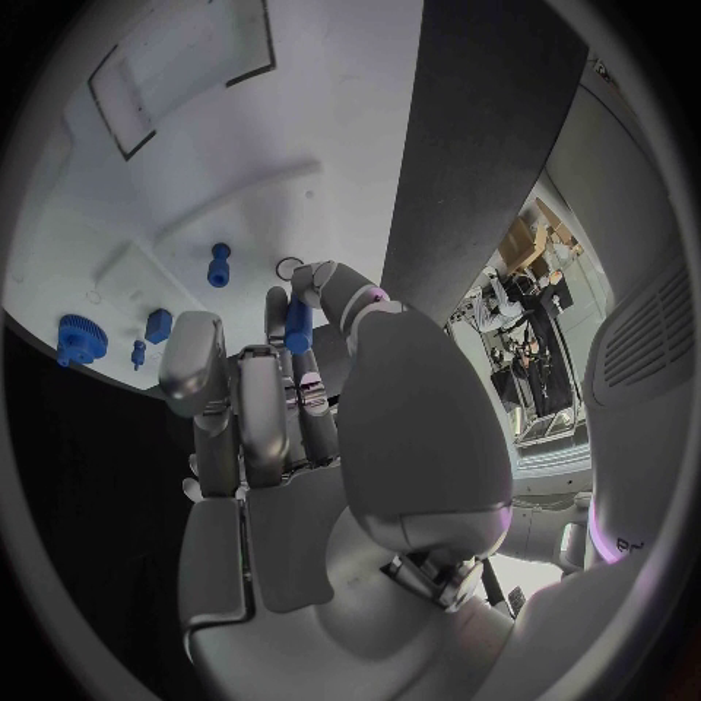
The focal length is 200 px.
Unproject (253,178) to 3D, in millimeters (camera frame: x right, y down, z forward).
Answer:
(-49, -73, 82)

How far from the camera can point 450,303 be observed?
1.020ft

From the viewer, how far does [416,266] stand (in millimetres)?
204

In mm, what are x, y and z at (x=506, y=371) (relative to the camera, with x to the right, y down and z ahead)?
(2200, 239, 2177)

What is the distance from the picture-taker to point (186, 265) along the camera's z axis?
0.333ft

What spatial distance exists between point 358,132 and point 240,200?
0.07 m

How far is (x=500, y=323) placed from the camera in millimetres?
2013

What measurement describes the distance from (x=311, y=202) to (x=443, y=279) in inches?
8.06

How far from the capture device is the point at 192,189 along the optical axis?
0.07 metres

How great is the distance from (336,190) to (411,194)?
2.37 inches

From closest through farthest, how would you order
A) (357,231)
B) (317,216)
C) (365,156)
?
(365,156)
(317,216)
(357,231)

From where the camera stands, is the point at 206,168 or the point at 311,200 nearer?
the point at 206,168

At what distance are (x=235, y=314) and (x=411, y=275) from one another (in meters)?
0.19

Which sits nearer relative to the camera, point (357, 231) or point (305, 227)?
point (305, 227)

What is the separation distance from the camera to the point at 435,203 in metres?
0.14

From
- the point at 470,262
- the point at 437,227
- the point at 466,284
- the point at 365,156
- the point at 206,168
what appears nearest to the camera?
the point at 206,168

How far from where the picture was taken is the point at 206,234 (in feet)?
0.30

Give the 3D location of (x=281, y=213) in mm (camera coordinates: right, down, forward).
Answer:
(-39, -65, 103)

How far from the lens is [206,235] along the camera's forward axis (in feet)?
0.30

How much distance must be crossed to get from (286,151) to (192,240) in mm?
70

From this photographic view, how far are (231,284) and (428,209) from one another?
0.17m

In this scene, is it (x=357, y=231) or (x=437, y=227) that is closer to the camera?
(x=357, y=231)

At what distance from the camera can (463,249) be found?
0.638ft
